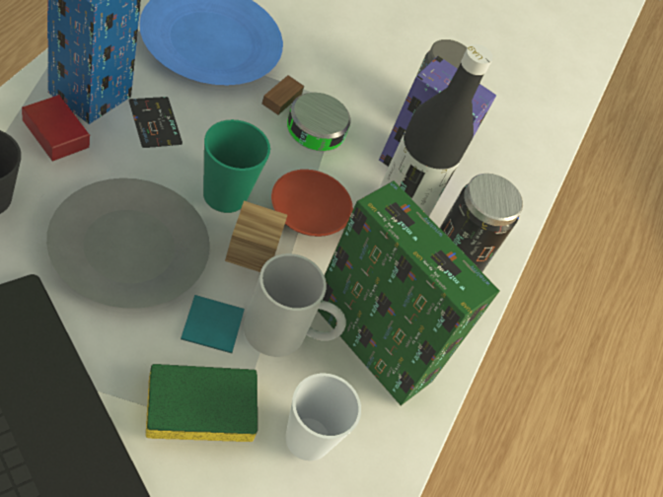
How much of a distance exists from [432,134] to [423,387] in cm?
29.5

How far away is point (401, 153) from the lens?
1083 millimetres

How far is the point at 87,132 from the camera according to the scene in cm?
112.0

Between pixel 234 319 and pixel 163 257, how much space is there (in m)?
0.116

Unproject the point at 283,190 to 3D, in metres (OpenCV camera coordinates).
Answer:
(-0.062, -0.075, 1.163)

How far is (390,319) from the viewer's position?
0.975m

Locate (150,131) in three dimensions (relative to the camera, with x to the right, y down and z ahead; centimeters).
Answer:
(-23.7, -15.3, 118.0)

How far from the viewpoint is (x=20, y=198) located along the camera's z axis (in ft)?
3.520

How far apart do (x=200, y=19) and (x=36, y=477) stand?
720mm

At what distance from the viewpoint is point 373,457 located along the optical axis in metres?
0.995

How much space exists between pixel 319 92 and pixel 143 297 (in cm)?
44.3

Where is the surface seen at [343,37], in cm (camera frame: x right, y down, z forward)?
(1.9, -32.6, 138.5)

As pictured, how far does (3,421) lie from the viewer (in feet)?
2.964

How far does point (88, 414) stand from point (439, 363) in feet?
1.244

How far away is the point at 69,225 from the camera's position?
105.5 cm

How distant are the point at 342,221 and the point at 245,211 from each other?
14.1cm

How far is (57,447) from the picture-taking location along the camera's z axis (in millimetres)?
903

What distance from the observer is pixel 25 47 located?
89.00 inches
